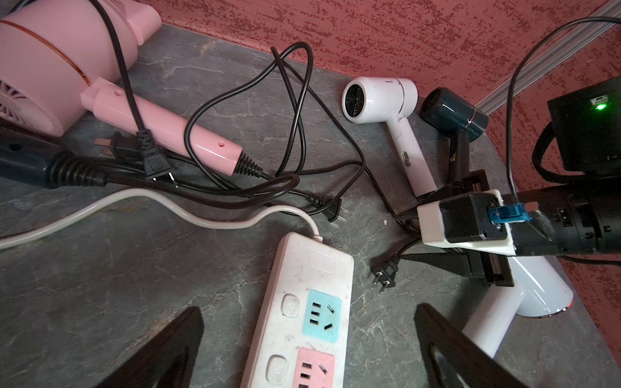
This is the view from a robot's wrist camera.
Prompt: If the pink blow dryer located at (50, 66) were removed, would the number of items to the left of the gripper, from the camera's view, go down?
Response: yes

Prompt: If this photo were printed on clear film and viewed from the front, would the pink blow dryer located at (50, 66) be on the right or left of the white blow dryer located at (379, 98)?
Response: left

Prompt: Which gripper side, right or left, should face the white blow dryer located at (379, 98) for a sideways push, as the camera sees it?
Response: right

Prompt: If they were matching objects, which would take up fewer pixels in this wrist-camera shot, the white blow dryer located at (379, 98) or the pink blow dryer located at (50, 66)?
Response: the white blow dryer

